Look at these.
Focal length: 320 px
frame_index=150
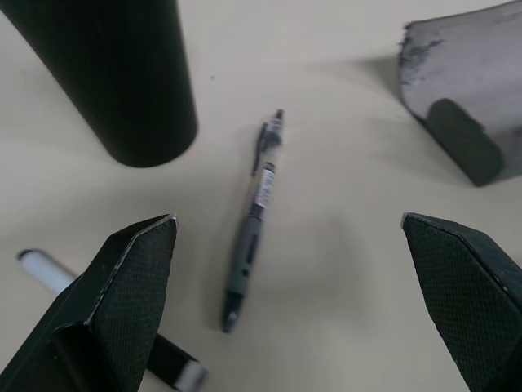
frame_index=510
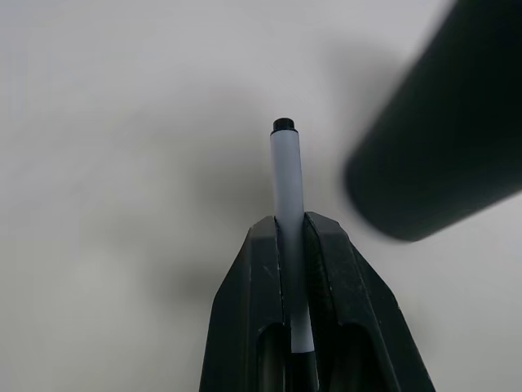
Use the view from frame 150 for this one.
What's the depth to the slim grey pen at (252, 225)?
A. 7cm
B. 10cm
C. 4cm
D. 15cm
D.
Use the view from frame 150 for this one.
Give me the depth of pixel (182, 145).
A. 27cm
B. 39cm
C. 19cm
C.
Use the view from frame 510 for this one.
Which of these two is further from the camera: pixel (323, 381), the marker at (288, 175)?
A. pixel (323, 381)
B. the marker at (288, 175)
B.
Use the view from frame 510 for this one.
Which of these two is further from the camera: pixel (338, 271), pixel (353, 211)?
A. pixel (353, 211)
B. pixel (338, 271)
A.
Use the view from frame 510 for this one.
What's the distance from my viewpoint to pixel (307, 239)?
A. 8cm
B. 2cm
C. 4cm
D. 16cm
A.
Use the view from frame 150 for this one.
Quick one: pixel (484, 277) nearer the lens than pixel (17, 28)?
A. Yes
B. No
A.
